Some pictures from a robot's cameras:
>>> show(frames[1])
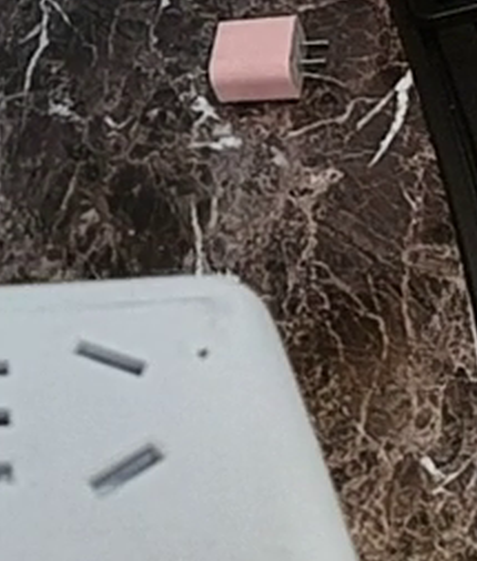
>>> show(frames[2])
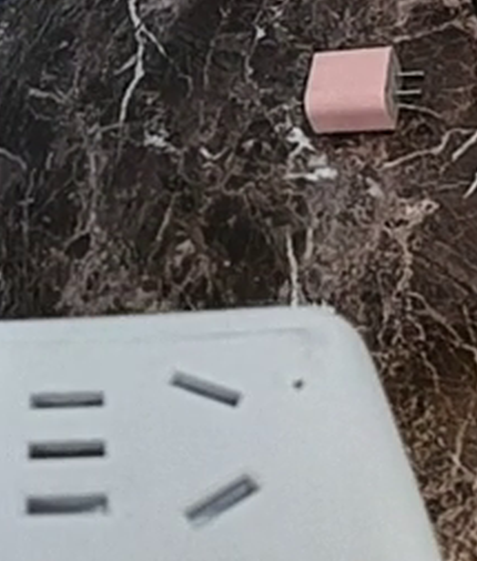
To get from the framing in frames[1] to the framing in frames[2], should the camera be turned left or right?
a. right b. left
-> b.
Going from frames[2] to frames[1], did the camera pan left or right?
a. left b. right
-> b.
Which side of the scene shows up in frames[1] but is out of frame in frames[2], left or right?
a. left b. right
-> b.
